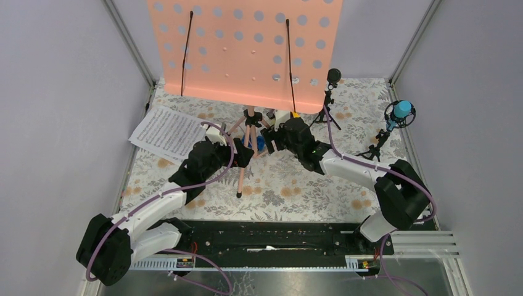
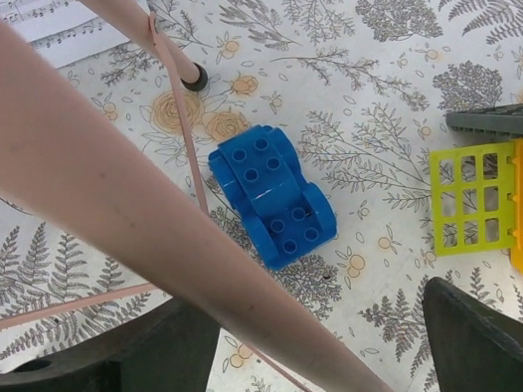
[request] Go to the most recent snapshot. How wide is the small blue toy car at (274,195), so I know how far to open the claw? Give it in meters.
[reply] Around 0.051 m
